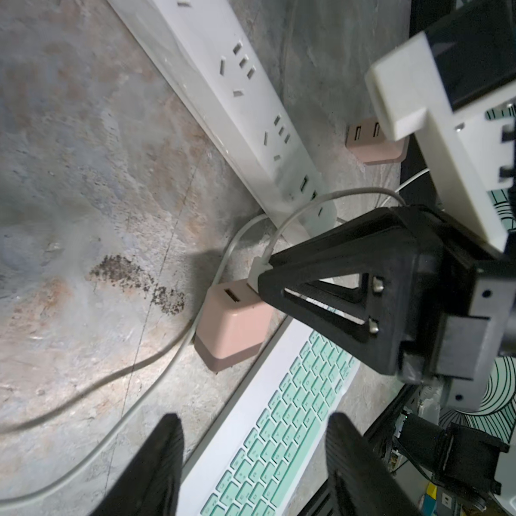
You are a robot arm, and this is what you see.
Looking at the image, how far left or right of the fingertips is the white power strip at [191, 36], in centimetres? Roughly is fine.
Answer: Approximately 3 centimetres to the left.
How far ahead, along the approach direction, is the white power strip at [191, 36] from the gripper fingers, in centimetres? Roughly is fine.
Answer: The white power strip at [191, 36] is 10 centimetres ahead.
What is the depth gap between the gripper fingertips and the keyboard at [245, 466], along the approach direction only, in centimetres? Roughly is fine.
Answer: Estimated 8 centimetres.
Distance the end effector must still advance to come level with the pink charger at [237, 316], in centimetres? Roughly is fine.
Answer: 7 centimetres from the fingertips.
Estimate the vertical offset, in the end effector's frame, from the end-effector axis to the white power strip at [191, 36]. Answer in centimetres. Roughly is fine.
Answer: For the arm to point straight at the white power strip at [191, 36], its up/down shift in the gripper's own frame is 11 centimetres up.
